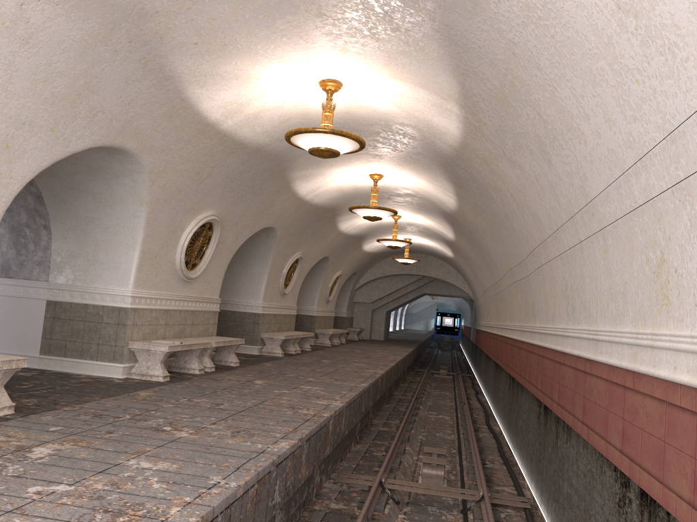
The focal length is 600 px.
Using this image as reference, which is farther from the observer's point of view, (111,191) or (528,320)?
(528,320)

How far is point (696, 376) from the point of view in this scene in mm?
2888

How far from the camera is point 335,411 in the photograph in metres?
7.19

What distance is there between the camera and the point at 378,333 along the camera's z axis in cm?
2879

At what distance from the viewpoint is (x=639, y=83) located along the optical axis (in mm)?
3126

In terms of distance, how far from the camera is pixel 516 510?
7296mm

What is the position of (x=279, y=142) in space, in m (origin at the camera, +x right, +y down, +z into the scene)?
(-1.08, -1.86, 9.46)

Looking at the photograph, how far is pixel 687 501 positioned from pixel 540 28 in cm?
288

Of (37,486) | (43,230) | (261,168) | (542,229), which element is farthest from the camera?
(261,168)

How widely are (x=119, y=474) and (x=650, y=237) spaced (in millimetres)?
3619

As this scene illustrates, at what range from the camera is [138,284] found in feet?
28.2

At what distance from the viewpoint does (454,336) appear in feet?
156

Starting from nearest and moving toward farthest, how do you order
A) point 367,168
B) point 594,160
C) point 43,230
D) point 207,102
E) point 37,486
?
point 37,486 < point 594,160 < point 207,102 < point 43,230 < point 367,168

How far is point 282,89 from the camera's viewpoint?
767 centimetres

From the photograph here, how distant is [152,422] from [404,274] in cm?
2140

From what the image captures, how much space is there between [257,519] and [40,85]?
420cm

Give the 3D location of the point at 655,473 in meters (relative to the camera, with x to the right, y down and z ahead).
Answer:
(1.72, 1.19, 3.38)

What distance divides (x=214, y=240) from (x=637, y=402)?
316 inches

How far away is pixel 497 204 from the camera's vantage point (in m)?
8.93

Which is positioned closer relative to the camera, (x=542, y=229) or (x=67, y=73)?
(x=67, y=73)

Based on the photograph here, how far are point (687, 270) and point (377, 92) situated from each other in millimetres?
5221

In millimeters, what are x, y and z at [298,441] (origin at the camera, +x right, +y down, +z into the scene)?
(-450, 1626, 5432)

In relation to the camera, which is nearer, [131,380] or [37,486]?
[37,486]
